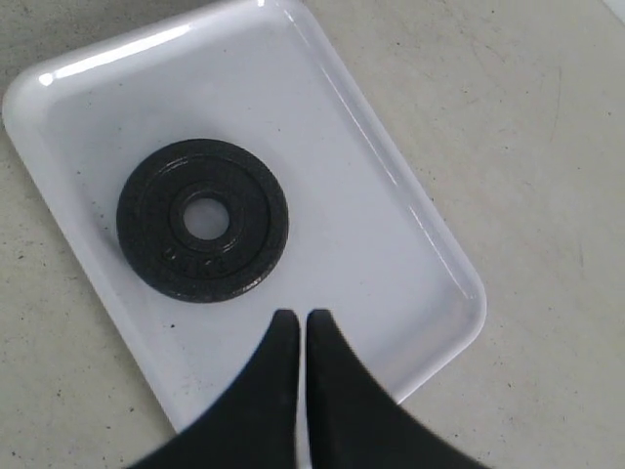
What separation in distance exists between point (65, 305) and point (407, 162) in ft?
0.733

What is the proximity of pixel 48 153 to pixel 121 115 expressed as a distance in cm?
4.4

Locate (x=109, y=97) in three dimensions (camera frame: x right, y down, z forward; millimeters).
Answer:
(-116, -67, 280)

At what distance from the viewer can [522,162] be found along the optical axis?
36.0 cm

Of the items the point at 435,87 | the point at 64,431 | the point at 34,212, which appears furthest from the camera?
the point at 435,87

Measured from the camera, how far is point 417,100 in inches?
13.67

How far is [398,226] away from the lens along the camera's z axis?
313mm

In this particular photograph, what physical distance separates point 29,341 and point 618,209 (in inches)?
15.90

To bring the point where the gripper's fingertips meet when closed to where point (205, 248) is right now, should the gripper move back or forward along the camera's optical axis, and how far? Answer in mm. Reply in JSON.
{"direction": "forward", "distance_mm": 140}

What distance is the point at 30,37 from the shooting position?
0.278 meters

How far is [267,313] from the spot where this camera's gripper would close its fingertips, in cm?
15.7

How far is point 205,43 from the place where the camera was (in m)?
0.308

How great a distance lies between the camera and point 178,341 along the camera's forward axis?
0.256 m

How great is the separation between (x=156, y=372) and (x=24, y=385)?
60 millimetres

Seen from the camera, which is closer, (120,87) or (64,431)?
(64,431)

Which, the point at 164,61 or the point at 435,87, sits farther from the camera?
the point at 435,87

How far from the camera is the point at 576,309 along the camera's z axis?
13.27 inches

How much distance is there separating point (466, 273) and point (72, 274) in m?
0.231

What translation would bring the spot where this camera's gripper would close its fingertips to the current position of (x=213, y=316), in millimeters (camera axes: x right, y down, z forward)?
(-53, 24, 144)

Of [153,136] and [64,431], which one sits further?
[153,136]

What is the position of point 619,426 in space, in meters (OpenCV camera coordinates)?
(0.205, 0.141, 0.321)

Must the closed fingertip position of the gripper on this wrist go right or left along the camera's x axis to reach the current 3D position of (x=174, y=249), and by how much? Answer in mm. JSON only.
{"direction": "left", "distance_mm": 72}

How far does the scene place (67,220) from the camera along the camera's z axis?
25.2 centimetres

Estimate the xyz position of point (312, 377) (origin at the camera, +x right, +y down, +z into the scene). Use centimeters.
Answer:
(0.0, 3.0, 8.7)

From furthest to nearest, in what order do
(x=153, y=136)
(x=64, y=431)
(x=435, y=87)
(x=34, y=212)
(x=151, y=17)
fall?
(x=435, y=87) > (x=151, y=17) > (x=153, y=136) > (x=34, y=212) > (x=64, y=431)

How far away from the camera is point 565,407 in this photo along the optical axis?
31.3 cm
